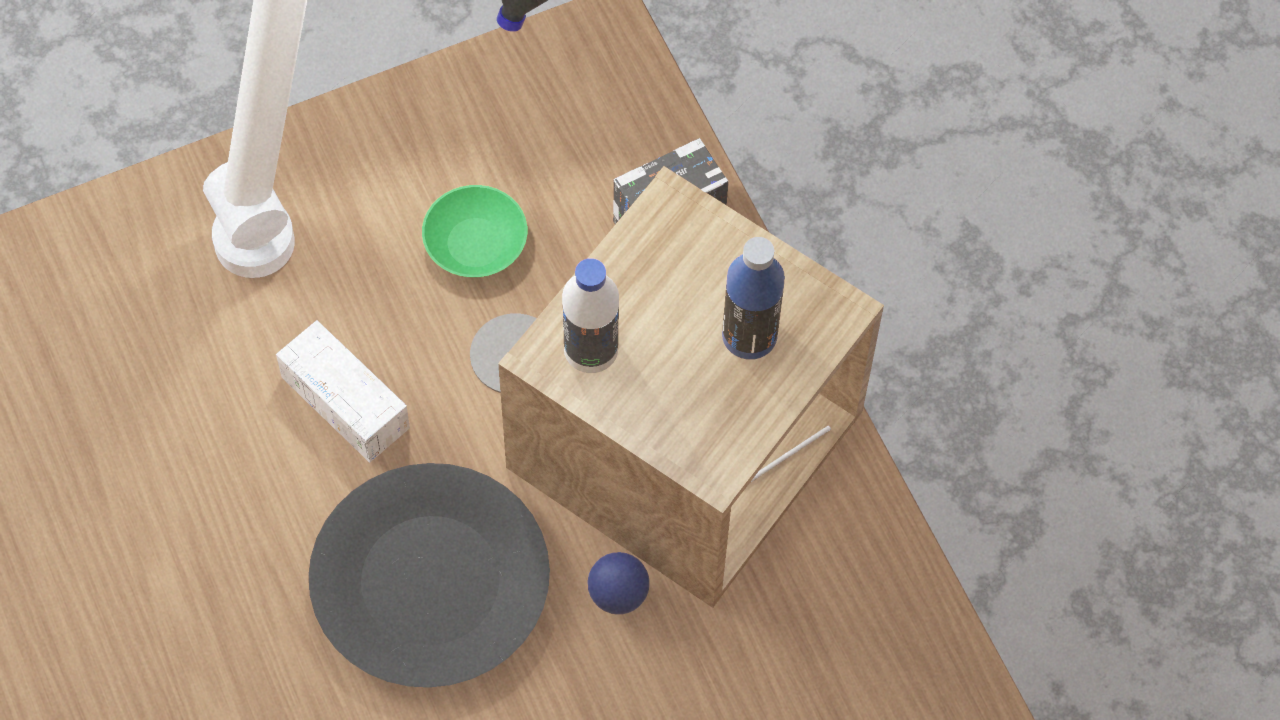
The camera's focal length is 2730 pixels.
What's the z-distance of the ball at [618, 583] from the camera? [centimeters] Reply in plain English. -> It's 289 centimeters away.
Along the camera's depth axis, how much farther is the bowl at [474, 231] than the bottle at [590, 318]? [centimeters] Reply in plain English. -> It's 47 centimeters deeper.
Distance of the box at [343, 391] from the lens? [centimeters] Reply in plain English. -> It's 299 centimeters away.
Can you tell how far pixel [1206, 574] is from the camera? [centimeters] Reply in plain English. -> 385 centimeters.
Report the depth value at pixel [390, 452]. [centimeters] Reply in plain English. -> 303 centimeters.
